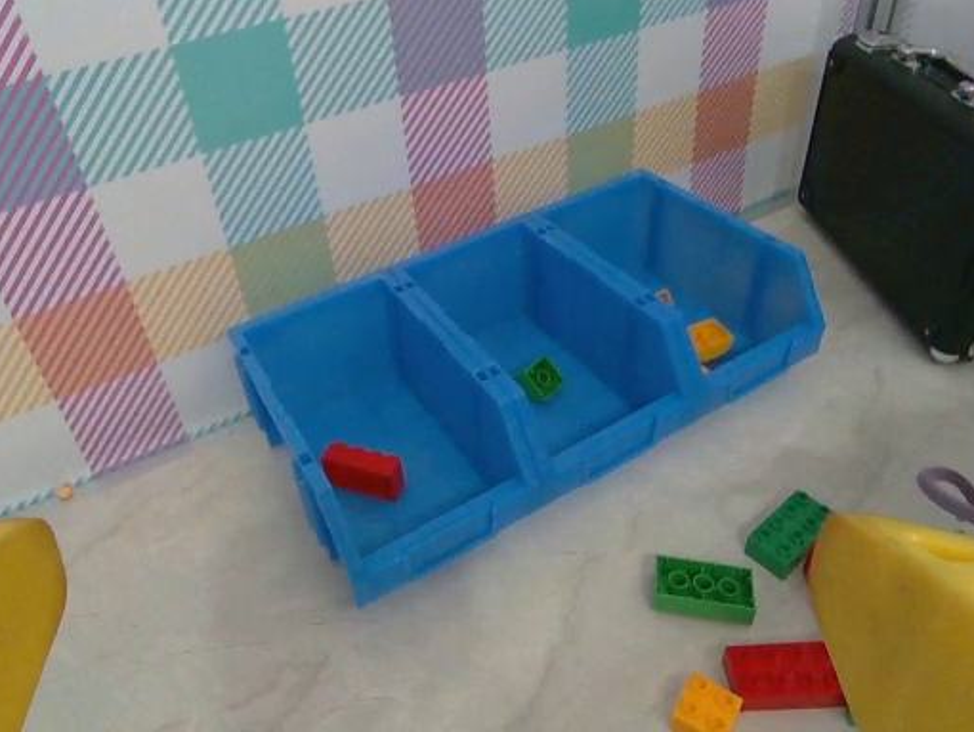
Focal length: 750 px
- How wide do my fingers need to spread to hold the green brick @ (692, 587)?
A. 7.0 centimetres
B. 3.7 centimetres
- B.
- How big is the green brick @ (692, 587) along its longest side?
A. 17.3 centimetres
B. 6.2 centimetres
C. 10.4 centimetres
- B.
- distance camera the blue plastic three-part bin
A. 212.0 centimetres
B. 121.3 centimetres
C. 69.4 centimetres
- C.
